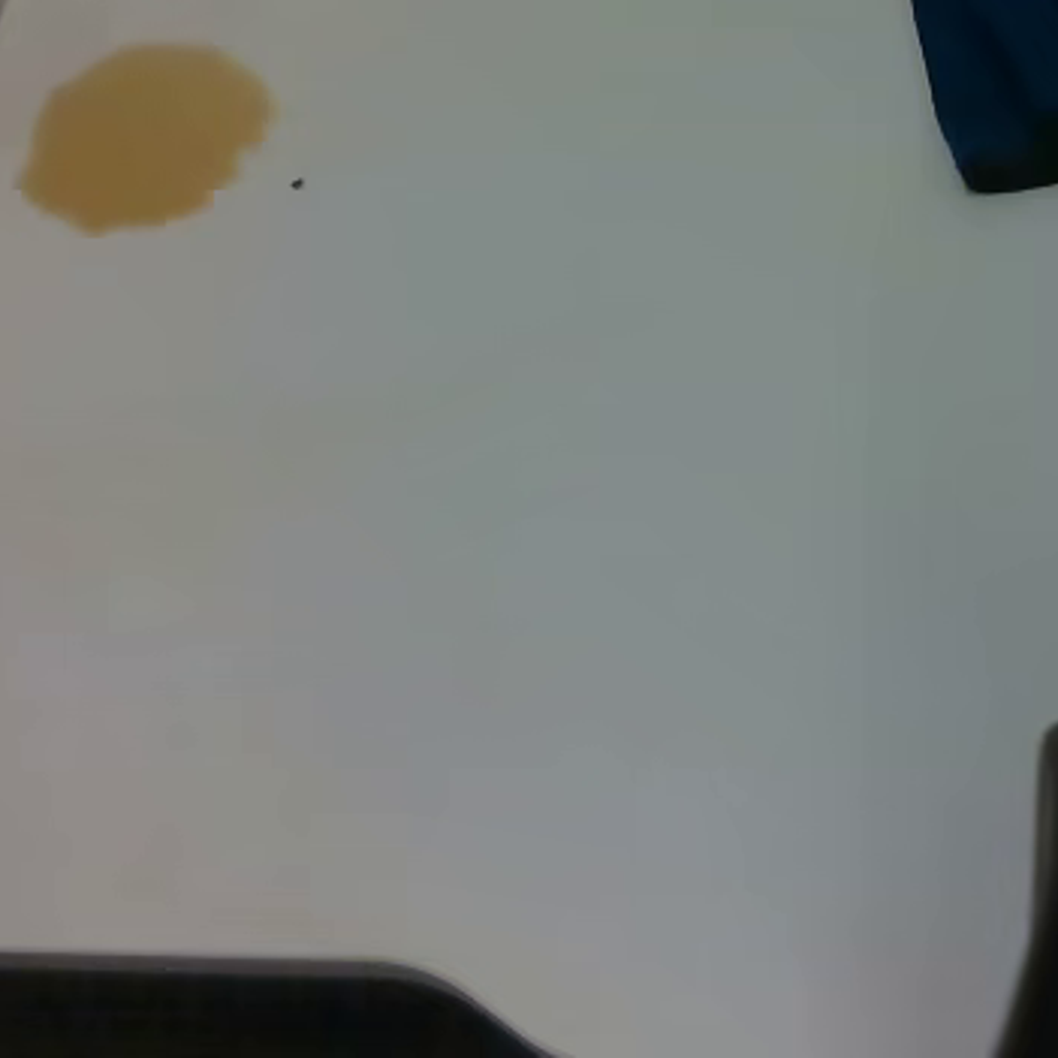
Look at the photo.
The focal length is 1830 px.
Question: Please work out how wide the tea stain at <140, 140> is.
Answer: about 3.1 inches

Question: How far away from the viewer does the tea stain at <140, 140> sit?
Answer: about 24.1 inches

